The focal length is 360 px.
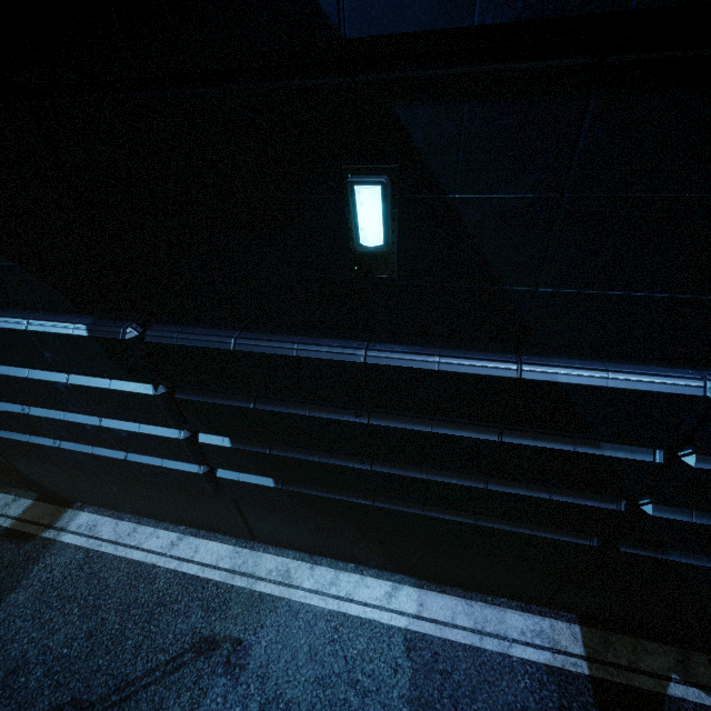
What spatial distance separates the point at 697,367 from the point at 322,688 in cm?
726

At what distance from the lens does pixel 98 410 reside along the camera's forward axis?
18.1ft

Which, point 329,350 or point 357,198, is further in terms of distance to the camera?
point 329,350

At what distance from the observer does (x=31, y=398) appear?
575cm

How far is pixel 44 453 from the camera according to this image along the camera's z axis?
7.04m

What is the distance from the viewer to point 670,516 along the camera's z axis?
13.5ft

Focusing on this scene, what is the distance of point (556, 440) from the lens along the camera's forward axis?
3830 mm

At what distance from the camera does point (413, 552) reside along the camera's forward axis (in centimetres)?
657

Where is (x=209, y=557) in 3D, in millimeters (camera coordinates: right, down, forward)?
(-3241, 4473, 7887)

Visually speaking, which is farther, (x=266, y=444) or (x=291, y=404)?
(x=266, y=444)

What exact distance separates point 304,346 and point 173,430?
3.11 meters

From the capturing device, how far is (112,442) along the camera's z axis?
608cm

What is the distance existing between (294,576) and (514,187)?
8017mm

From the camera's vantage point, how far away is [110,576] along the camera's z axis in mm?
7703

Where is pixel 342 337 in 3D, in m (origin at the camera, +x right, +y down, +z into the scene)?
(-0.14, -0.20, 3.90)

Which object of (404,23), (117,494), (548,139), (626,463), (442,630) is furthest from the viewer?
(117,494)

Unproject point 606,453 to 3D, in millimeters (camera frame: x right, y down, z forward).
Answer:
(2622, 1029, 3721)

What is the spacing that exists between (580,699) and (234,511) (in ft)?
22.1

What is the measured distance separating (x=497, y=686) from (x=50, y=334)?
8.69 m

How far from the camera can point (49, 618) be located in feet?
23.5

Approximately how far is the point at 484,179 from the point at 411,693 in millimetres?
7724

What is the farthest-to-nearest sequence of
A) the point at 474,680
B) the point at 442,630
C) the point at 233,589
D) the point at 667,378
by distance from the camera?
the point at 233,589 > the point at 442,630 > the point at 474,680 > the point at 667,378

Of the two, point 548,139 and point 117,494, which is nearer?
point 548,139
